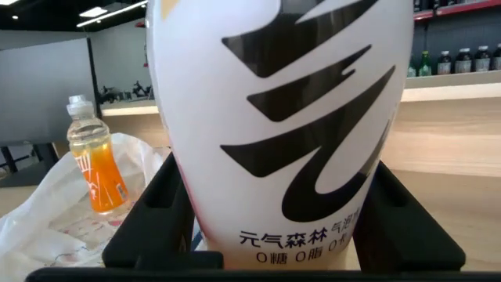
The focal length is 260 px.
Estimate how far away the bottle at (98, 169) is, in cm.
46.3
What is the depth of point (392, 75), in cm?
5.7
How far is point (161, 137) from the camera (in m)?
0.773
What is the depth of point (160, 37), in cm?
5.5
